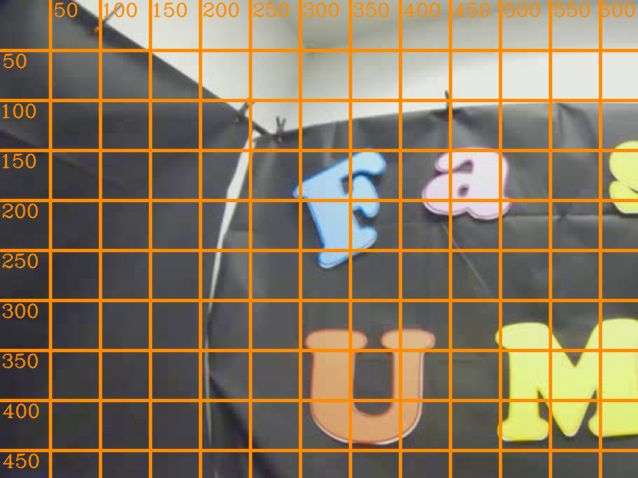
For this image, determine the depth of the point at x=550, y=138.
around 1.27 m

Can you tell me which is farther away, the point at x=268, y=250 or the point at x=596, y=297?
the point at x=268, y=250

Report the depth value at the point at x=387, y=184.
around 1.40 m

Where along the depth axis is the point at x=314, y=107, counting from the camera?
around 2.32 m

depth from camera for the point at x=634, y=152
around 1.13 m

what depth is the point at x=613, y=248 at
around 0.99 m

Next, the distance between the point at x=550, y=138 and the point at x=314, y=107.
around 1.36 m

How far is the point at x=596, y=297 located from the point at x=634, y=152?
around 0.58 m

